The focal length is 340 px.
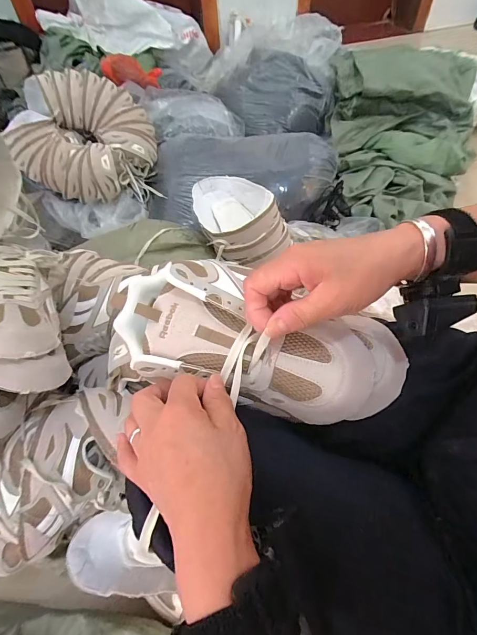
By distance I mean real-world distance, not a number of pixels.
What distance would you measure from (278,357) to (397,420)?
0.119 metres

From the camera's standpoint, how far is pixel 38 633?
509 mm

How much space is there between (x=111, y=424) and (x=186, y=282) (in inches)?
9.13

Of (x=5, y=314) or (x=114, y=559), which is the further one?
(x=114, y=559)

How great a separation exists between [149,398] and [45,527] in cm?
29.1

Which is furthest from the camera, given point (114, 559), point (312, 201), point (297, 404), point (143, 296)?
point (312, 201)

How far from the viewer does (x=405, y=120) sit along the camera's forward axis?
1.221m

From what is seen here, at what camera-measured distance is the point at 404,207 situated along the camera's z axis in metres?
0.968

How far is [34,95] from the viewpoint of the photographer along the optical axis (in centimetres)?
107.5

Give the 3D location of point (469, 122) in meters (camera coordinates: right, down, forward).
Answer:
(0.832, -0.701, 1.170)

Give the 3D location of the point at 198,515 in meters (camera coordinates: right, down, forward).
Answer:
(-0.022, 0.112, 0.194)

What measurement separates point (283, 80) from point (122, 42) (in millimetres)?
834

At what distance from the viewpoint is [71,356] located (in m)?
0.558

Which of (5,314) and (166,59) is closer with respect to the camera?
(5,314)

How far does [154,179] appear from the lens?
99.5 cm

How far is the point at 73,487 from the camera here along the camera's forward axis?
422 millimetres

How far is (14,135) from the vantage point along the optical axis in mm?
902

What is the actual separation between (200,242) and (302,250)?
502mm

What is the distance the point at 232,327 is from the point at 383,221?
0.797 m

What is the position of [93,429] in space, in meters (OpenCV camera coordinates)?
(-0.180, 0.139, 0.431)

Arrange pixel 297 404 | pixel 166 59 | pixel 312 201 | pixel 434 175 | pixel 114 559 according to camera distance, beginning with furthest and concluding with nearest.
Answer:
pixel 166 59
pixel 434 175
pixel 312 201
pixel 114 559
pixel 297 404

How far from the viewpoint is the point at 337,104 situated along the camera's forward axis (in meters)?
1.255

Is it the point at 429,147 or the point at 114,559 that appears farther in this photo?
the point at 429,147
